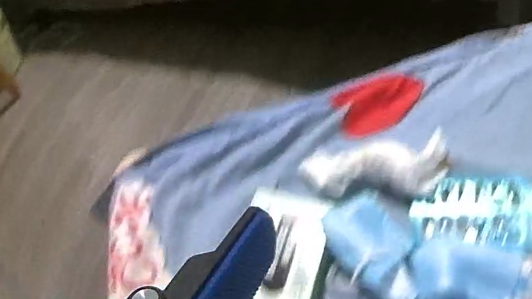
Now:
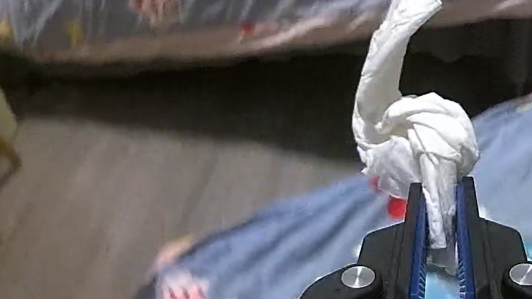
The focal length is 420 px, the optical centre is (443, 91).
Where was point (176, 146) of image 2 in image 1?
[168, 78]
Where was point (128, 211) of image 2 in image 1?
[114, 139]
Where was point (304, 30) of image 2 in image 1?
out of view
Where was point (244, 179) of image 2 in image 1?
[228, 110]
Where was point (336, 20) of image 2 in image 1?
out of view
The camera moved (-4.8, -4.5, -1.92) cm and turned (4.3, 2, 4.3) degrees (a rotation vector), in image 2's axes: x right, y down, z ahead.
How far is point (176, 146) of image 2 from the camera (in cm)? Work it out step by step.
In image 1: (168, 78)
Lens distortion: too large to triangulate
Estimated depth ≈ 78.1 cm
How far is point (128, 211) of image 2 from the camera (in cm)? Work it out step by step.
In image 1: (114, 139)
Lens distortion: too large to triangulate
Estimated depth ≈ 65.2 cm
